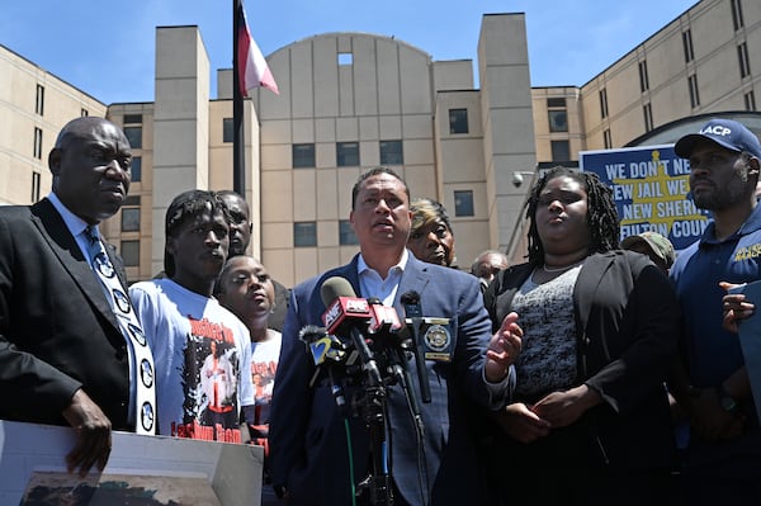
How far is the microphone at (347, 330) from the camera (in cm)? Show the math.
Edge pixels: (344, 277), (341, 386)
Physical size across the line of sight ~ 37.8 cm
Apparent size = sqrt((344 - 341)**2 + (386 - 277)**2) = 109 px
Focal length ~ 770 px
Distance = focal length * physical size / apparent size = 770 * 37.8 / 109 = 267.0 cm
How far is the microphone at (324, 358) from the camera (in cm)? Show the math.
Edge pixels: (321, 327), (339, 406)
Physical size across the line of sight ~ 29.1 cm
Apparent size = sqrt((339 - 321)**2 + (406 - 327)**2) = 81 px
Distance = focal length * physical size / apparent size = 770 * 29.1 / 81 = 276.6 cm
